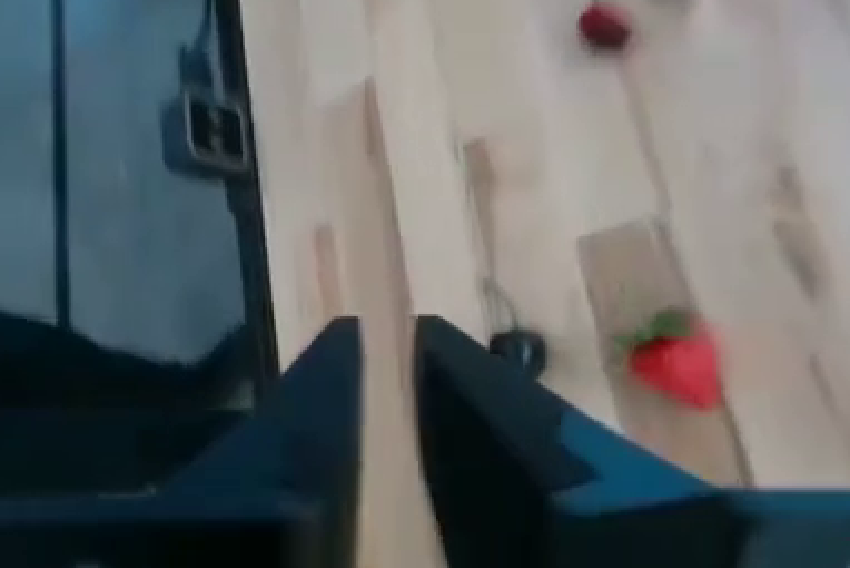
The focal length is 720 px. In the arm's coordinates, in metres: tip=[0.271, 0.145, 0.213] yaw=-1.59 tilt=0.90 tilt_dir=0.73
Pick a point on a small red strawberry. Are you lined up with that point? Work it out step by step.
Small red strawberry: at (670, 346)
Spot straight below the gripper: (722, 385)
Gap right in the picture ≈ -0.014 m
Gap up in the picture ≈ 0.015 m
Picture right, in the arm's axes = (cos(yaw), sin(yaw)) = (cos(-1.59), sin(-1.59)) = (-0.019, -1.000)
Picture up, in the arm's axes = (-sin(yaw), cos(yaw)) = (1.000, -0.019)
Move = gap right × picture right + gap up × picture up = -0.014 × (-0.019, -1.000) + 0.015 × (1.000, -0.019) = (0.015, 0.014) m
Target = tip + move = (0.271, 0.145) + (0.015, 0.014) = (0.286, 0.159) m
Length of the move = √(0.015² + 0.014²) = 0.021 m
Lined up (within 0.02 m)? 0.021 ≥ 0.02, so no
